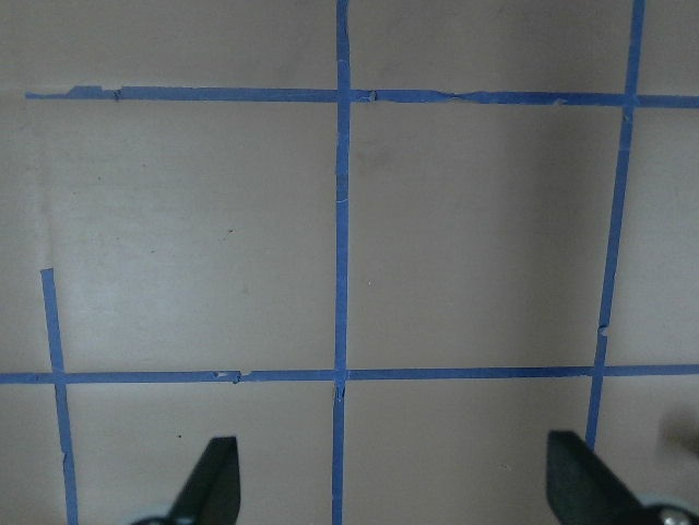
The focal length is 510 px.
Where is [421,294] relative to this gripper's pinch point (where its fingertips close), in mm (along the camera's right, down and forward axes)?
(49, -29, 287)

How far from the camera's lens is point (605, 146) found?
0.428 meters

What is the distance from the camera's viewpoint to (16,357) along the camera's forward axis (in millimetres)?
440

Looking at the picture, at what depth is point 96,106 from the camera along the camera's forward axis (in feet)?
1.318

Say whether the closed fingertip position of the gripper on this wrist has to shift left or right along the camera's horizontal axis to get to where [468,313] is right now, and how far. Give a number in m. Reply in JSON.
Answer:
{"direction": "right", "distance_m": 0.092}

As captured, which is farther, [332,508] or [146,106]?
[332,508]

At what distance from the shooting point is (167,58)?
0.397 m

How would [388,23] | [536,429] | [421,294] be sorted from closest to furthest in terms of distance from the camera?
[388,23]
[421,294]
[536,429]

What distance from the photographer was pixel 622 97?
0.421m

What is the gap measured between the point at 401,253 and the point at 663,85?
258 mm

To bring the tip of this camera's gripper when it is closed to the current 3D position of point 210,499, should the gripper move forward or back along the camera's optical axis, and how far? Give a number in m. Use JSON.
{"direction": "back", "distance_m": 0.043}

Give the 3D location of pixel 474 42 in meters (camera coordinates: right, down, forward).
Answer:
(0.098, -0.176, 0.406)

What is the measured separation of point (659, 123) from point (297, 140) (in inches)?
11.96

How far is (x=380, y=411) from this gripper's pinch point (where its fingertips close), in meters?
0.318

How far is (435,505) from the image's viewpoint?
0.491 metres

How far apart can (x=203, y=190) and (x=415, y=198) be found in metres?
0.176

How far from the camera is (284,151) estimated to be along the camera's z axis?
41.6 centimetres

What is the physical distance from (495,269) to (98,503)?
42.4 cm

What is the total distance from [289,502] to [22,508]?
249mm

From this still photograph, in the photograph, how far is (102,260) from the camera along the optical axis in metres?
0.427

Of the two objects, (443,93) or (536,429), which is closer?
(443,93)

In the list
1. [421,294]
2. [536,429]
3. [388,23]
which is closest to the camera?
[388,23]

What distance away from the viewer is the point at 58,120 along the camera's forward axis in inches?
15.84

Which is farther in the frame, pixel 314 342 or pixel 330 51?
pixel 314 342

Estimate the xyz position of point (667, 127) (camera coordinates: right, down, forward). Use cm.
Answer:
(26.7, -11.4, 42.7)

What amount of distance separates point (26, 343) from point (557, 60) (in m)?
0.506

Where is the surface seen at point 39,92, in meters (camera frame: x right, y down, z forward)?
(-0.245, -0.134, 0.397)
